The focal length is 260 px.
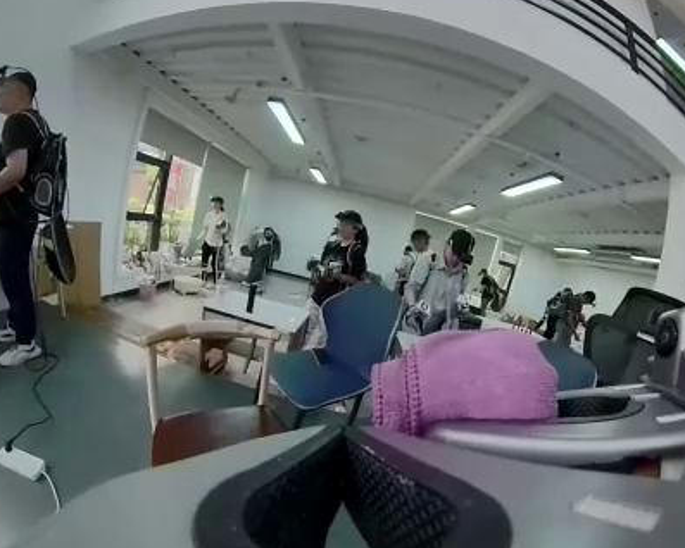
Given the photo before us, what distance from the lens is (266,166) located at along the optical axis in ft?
17.160

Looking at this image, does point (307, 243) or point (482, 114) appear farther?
point (307, 243)

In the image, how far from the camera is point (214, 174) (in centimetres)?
450.2

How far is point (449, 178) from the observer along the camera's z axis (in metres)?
4.262

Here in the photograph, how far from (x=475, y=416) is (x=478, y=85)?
2626 millimetres

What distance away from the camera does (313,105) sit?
2.802 metres

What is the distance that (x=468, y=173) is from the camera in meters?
3.799

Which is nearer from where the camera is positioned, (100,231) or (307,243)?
(100,231)

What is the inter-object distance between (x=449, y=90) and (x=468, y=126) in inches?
18.29

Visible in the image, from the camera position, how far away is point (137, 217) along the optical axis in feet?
10.014

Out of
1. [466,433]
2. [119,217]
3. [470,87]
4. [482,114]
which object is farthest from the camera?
[119,217]

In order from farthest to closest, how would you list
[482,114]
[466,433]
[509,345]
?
[482,114], [509,345], [466,433]

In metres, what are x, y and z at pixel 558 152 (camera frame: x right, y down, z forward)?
(2.299, -1.357, 2.252)

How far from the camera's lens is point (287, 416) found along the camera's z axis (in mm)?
1289

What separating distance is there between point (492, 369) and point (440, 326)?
1.813 meters

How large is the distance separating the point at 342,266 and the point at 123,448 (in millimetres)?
1793

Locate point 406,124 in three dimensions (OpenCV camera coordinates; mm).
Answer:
(765, -1807, 2929)

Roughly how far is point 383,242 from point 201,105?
3.852m

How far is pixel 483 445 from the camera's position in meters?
0.070

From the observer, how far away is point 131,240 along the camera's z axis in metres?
3.035

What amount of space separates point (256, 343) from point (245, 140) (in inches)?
178.09

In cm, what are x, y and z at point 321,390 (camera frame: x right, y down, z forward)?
(-7.8, 44.1, 92.3)

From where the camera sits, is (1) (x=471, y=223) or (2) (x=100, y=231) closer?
(2) (x=100, y=231)
